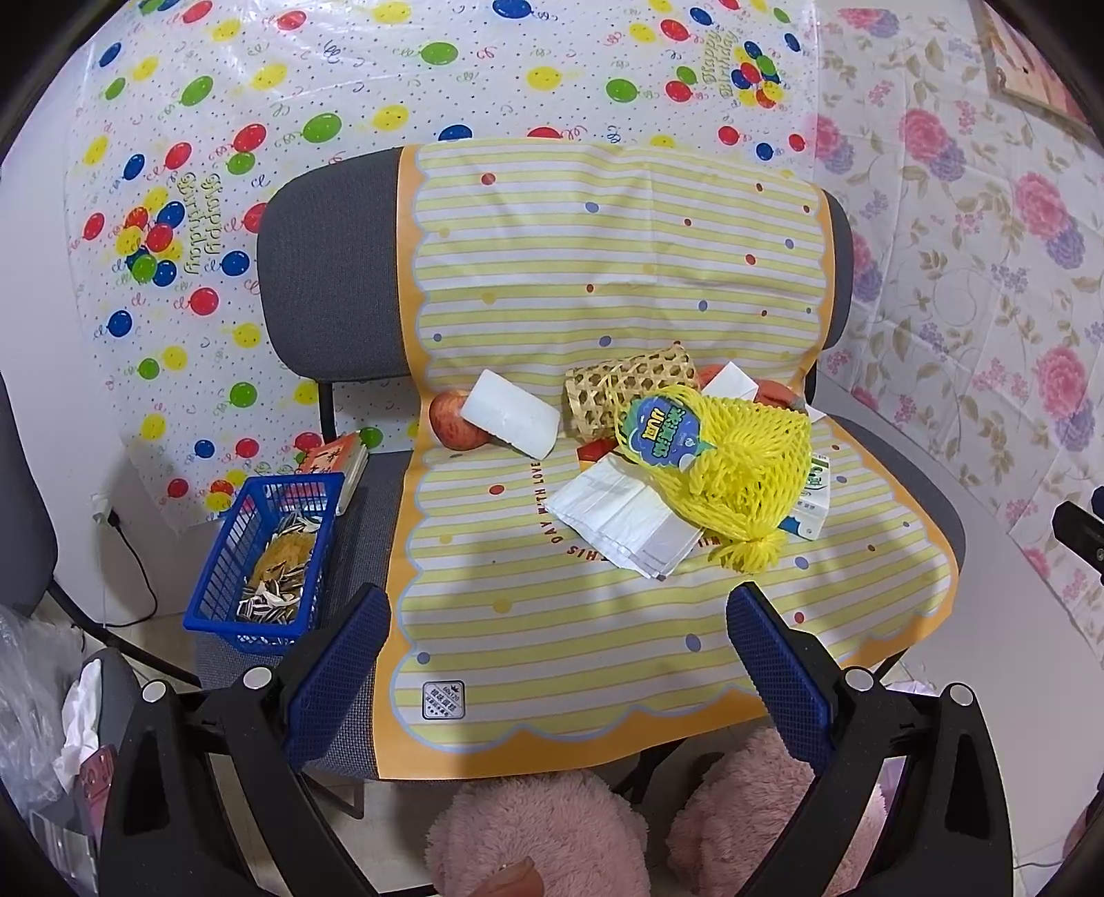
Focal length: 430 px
* **spatial distance the white block seen at (496, 406) to the apple seen at (454, 431) (centimeters):** 7
* **the white block seen at (496, 406) measured length (centimeters):** 10
* **sensor-to-white block seen at (496, 406) distance (centimeters):** 43
* **the small book seen at (343, 456) compared to the blue basket, nearer:** blue basket
* **the small book seen at (343, 456) to the blue basket seen at (266, 499) straight line (centimeters):** 10
